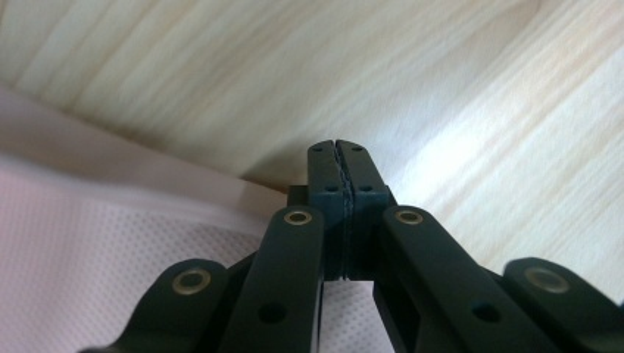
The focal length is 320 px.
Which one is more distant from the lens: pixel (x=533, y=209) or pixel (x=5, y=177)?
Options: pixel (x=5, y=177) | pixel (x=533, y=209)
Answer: pixel (x=533, y=209)
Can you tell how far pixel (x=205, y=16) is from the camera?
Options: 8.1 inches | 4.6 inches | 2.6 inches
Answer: 4.6 inches
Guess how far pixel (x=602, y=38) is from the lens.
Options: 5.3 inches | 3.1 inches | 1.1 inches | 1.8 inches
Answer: 5.3 inches
